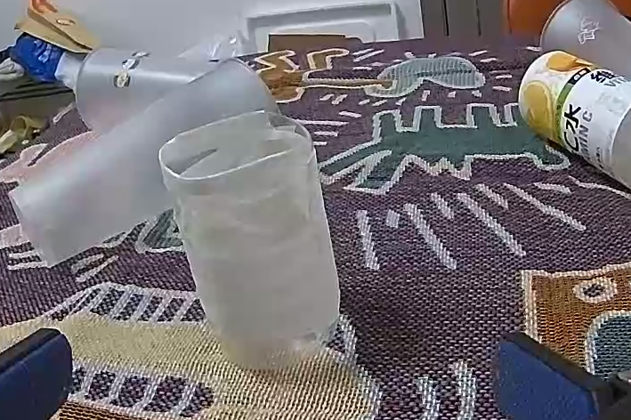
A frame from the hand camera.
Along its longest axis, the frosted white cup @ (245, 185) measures eleven centimetres.
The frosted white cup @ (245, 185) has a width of six centimetres.
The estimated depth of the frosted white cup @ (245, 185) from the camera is twenty-five centimetres.
